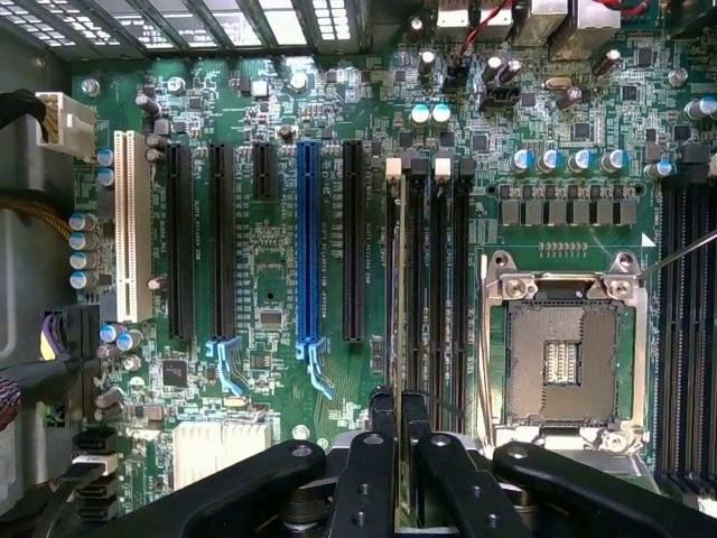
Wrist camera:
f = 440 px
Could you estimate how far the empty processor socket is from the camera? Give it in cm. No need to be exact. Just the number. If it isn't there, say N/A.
20
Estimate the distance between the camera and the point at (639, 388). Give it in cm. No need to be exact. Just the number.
20
